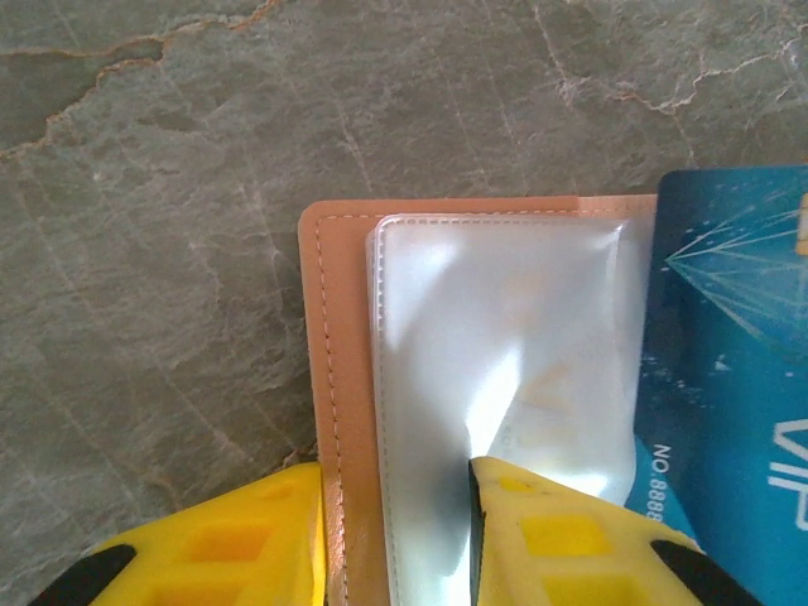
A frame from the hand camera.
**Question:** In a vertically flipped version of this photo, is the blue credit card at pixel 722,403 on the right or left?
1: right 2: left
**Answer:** 1: right

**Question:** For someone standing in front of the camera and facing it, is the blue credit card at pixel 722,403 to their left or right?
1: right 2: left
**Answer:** 2: left

